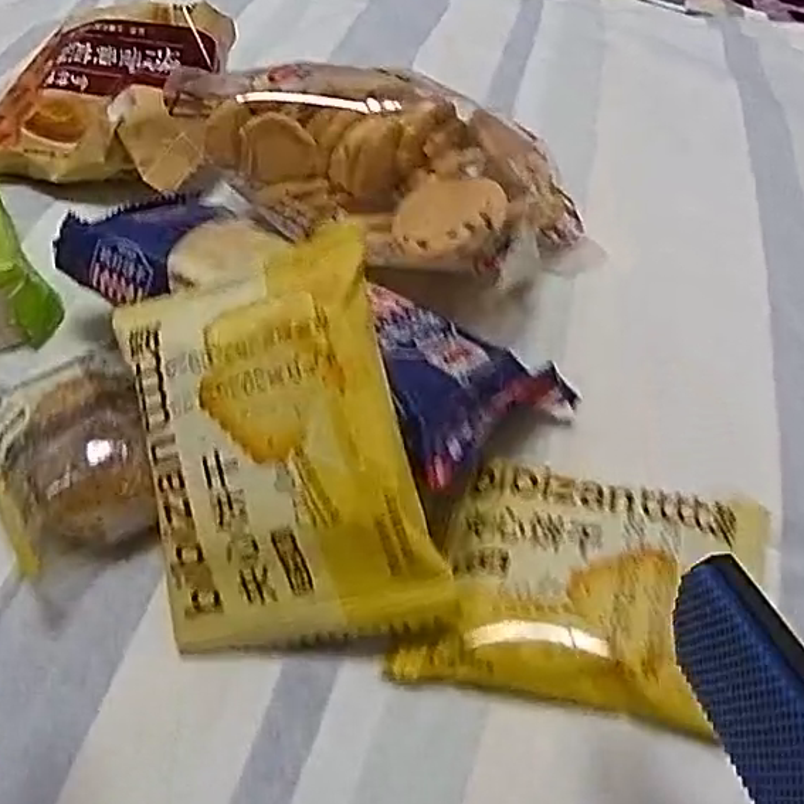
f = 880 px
the yellow biscuit packet near (284, 487) grip opening: 4.8 cm
length of the yellow biscuit packet near (284, 487): 7.1 cm
